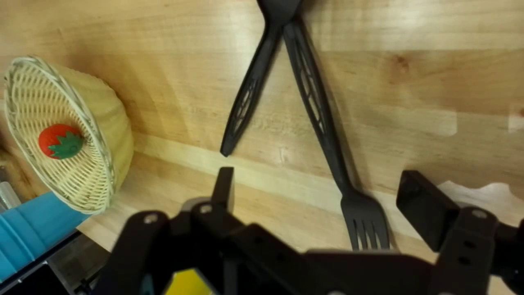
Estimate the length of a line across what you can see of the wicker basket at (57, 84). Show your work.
Actual size ≈ 12.7 cm
Endpoints: (26, 57), (114, 193)
Apparent size = √((114 - 26)² + (193 - 57)²) = 162 px
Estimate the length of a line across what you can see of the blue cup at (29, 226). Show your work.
Actual size ≈ 6.8 cm
Endpoints: (16, 206), (46, 251)
Apparent size = √((46 - 16)² + (251 - 206)²) = 54 px
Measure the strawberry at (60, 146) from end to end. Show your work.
Actual size ≈ 4.2 cm
Endpoints: (60, 123), (60, 159)
Apparent size = 159 - 123 = 36 px
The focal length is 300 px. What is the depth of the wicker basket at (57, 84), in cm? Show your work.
Distance = focal length · actual size / apparent size = 300 · 12.7 / 162 = 23.5 cm
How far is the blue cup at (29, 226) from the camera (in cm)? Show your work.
Distance = focal length · actual size / apparent size = 300 · 6.8 / 54 = 37.8 cm
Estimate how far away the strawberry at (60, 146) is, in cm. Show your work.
Distance = focal length · actual size / apparent size = 300 · 4.2 / 36 = 35.0 cm
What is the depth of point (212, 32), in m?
0.18
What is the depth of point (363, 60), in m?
0.14
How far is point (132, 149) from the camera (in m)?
0.29
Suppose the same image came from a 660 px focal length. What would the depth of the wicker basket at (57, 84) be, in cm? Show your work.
Distance = focal length · actual size / apparent size = 660 · 12.7 / 162 = 51.7 cm
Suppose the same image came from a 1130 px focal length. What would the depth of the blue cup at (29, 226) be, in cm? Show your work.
Distance = focal length · actual size / apparent size = 1130 · 6.8 / 54 = 142.3 cm
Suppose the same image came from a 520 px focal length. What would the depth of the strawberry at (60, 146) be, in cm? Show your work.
Distance = focal length · actual size / apparent size = 520 · 4.2 / 36 = 60.7 cm
